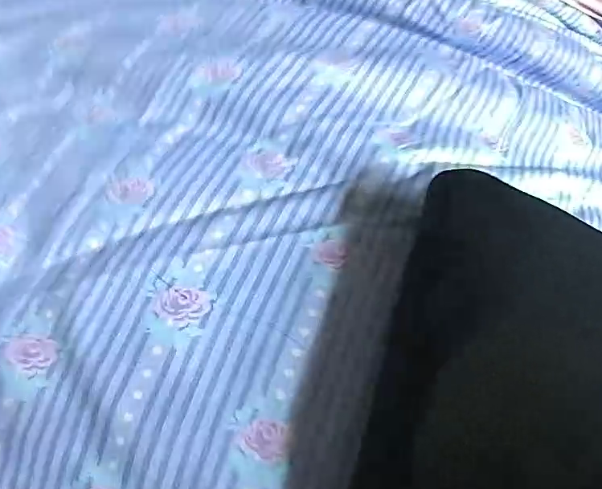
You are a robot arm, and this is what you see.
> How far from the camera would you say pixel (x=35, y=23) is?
Roughly 28.3 centimeters from the viewpoint.
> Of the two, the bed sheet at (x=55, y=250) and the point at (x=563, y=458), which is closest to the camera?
Should be the point at (x=563, y=458).
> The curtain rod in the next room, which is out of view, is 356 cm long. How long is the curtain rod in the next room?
356 cm
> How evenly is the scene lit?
It is unevenly lit, with a bright patch toward the upper right and dimmer areas elsewhere.
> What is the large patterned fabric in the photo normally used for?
It is normally used for covering a bed.
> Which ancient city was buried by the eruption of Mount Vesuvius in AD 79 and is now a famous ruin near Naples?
Pompeii
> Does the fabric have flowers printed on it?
Yes, it has pink rose-like flowers printed on it.
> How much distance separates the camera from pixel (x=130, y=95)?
25.3 centimeters.
